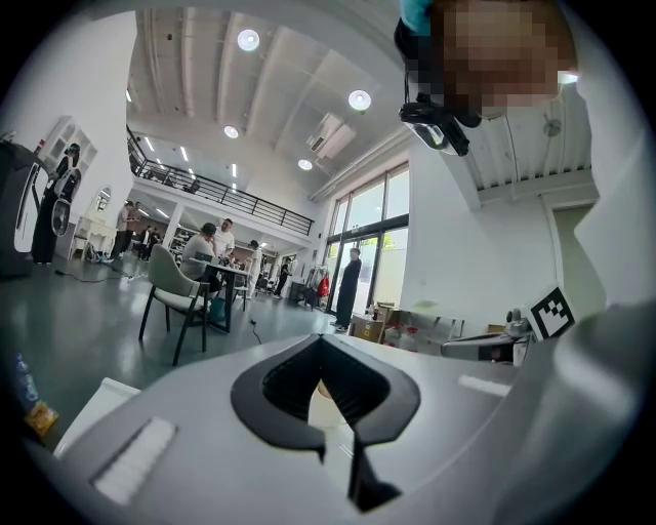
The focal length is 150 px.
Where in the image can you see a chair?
[180,291]

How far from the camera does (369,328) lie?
212.2 centimetres

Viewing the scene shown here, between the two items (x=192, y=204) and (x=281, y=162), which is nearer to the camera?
(x=192, y=204)

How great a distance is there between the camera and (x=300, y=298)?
5.917 meters

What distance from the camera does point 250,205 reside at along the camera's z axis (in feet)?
18.822

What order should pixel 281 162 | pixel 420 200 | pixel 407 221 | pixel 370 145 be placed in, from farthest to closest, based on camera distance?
pixel 281 162
pixel 370 145
pixel 407 221
pixel 420 200

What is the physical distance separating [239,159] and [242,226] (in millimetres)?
2995

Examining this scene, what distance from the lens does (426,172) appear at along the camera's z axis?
2.743m

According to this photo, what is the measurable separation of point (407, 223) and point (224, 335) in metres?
3.896

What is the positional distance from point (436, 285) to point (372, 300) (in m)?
1.611

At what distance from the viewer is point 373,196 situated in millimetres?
4624

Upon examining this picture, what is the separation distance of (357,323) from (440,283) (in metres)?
1.484

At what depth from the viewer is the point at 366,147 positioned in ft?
14.548

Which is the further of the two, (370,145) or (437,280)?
(370,145)

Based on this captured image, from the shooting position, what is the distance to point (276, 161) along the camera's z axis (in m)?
6.184

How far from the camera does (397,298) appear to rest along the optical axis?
303.3cm

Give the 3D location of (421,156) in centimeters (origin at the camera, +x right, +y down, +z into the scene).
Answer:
(228.5, -246.3, 291.5)

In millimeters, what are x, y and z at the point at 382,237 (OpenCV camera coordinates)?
(1478, -589, 3812)
